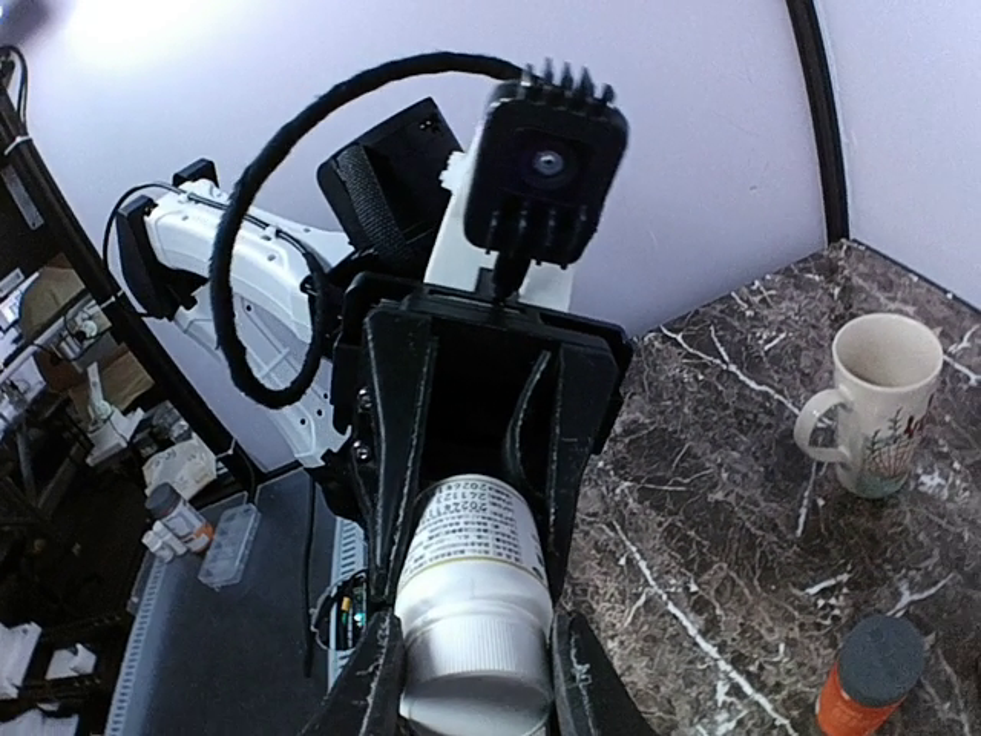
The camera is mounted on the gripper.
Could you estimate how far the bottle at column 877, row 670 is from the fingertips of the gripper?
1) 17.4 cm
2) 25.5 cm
2)
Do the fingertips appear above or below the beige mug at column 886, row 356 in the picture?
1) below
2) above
1)
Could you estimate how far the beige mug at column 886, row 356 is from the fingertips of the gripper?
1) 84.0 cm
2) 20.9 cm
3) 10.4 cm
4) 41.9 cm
4)
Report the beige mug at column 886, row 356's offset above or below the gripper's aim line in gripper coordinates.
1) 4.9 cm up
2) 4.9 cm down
2)
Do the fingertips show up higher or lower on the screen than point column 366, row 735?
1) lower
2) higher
2)
